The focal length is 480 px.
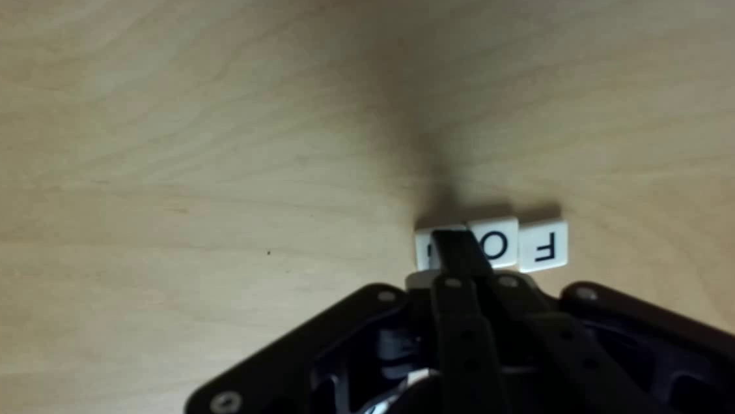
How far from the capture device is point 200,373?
184 millimetres

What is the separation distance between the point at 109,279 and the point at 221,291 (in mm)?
38

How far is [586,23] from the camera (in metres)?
0.15

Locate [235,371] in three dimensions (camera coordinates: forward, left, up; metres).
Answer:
(0.094, 0.026, -0.032)

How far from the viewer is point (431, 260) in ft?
0.54

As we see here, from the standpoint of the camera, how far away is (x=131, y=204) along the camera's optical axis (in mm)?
157

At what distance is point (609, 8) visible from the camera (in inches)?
5.93

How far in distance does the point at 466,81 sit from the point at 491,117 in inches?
0.59

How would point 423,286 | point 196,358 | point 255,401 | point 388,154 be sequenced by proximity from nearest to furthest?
point 255,401 < point 423,286 < point 388,154 < point 196,358

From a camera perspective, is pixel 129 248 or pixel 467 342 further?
pixel 129 248

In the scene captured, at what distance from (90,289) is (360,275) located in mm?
94

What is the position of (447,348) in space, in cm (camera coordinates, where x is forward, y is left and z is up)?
(9.4, -1.6, -2.8)

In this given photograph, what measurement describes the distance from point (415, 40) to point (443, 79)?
0.01 meters

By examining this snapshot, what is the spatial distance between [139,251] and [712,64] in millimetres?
204

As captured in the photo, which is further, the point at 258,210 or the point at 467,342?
the point at 258,210

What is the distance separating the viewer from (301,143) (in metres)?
0.16

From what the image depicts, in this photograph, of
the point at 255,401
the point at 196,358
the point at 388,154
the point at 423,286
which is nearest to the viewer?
the point at 255,401

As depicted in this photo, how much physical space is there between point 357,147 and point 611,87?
0.09 m

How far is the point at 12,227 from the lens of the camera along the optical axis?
15.6 cm

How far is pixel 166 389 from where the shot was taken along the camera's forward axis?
0.18 meters

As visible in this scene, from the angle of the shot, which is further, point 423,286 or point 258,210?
point 258,210

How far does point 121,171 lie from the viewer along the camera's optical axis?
153 mm

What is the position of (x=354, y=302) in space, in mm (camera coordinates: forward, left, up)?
(118, 3, -24)
